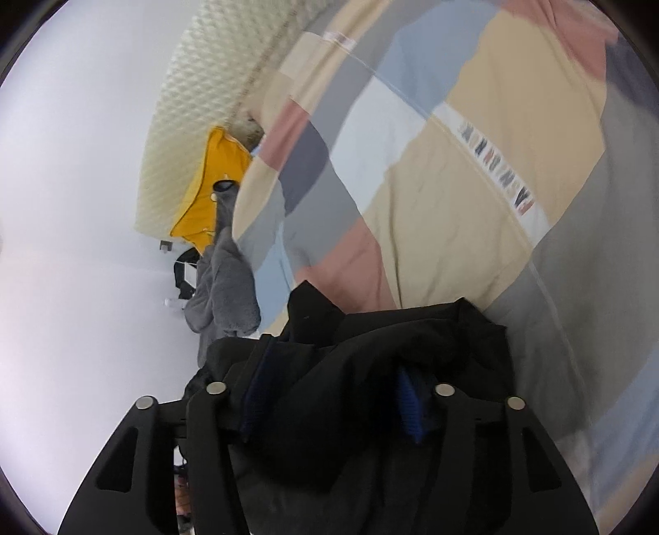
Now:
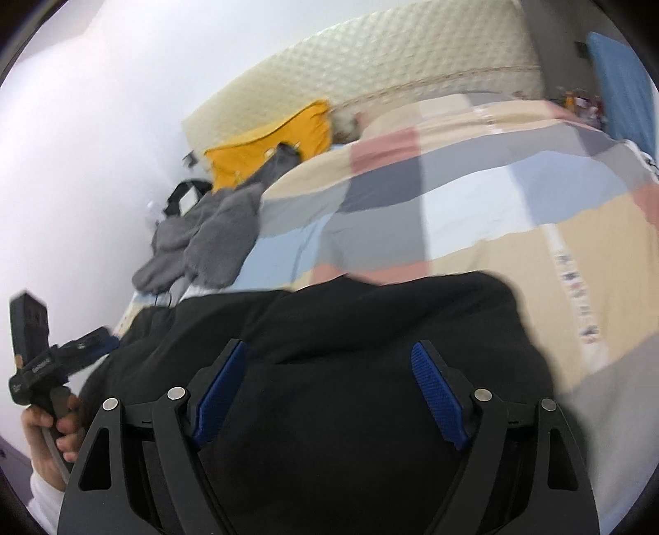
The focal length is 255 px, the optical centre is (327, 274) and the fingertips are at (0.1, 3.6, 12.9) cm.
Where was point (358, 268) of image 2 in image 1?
[321, 256]
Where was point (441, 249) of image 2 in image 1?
[363, 198]
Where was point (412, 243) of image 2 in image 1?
[346, 207]
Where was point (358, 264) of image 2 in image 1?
[320, 253]
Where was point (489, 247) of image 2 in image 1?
[397, 171]
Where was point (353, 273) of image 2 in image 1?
[319, 262]
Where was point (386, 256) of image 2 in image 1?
[333, 232]
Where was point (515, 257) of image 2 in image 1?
[424, 166]
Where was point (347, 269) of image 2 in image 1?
[315, 264]
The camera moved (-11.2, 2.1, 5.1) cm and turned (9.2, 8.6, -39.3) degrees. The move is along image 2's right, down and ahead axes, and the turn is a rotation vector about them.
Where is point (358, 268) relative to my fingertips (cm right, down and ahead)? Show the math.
Match in image 1: (321, 256)
Lens distortion: small
Corrected for the turn = (321, 256) rotated by (-9.2, -8.6, 39.3) degrees = (285, 281)
Shift in x = 285 - 358 = -73 px
Pixels from centre = 285 - 327 = -42 px
Depth = (focal length · move right - pixels from centre · move ahead) / shift = (255 · (-11.2) - (-42) · 5.1) / (-73) = (-2856 - (-214.2)) / (-73) = -2641.8 / (-73) = 36.2 cm
Right of the camera = (x - centre x) · depth / focal length = (358 - 327) · 36.2 / 255 = 4.4 cm
Down from the camera = (y - centre y) · depth / focal length = (268 - 274) · 36.2 / 255 = -0.9 cm
From the fingertips = (right, down, depth) - fingertips = (4.4, -0.9, 36.2) - (0.1, 3.6, 12.9) = (4.3, -4.5, 23.3) cm
Is that point where the fingertips would close? no
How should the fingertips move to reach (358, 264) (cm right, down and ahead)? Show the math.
Match in image 1: (320, 253)
Lens distortion: small
Corrected for the turn = (320, 253) rotated by (-9.2, -8.6, 39.3) degrees = (286, 278)
Shift in x = 286 - 358 = -72 px
Pixels from centre = 286 - 327 = -41 px
Depth = (focal length · move right - pixels from centre · move ahead) / shift = (255 · (-11.2) - (-41) · 5.1) / (-72) = (-2856 - (-209.1)) / (-72) = -2646.9 / (-72) = 36.8 cm
Right of the camera = (x - centre x) · depth / focal length = (358 - 327) · 36.8 / 255 = 4.5 cm
Down from the camera = (y - centre y) · depth / focal length = (264 - 274) · 36.8 / 255 = -1.4 cm
From the fingertips = (right, down, depth) - fingertips = (4.5, -1.4, 36.8) - (0.1, 3.6, 12.9) = (4.4, -5.0, 23.9) cm
Is that point where the fingertips would close? no
